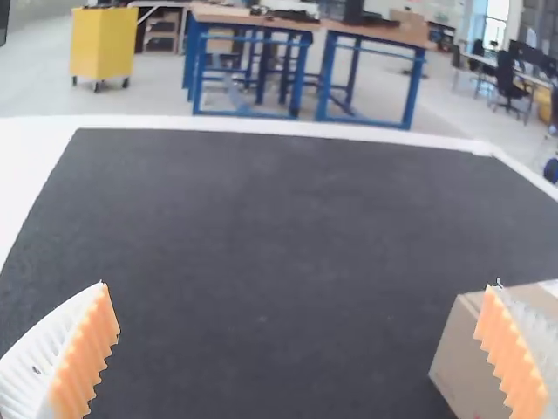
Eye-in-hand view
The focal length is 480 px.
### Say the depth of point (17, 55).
around 5.43 m

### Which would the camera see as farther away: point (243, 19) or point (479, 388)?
point (243, 19)

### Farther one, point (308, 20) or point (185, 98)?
point (185, 98)

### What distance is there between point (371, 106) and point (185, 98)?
around 1.77 m

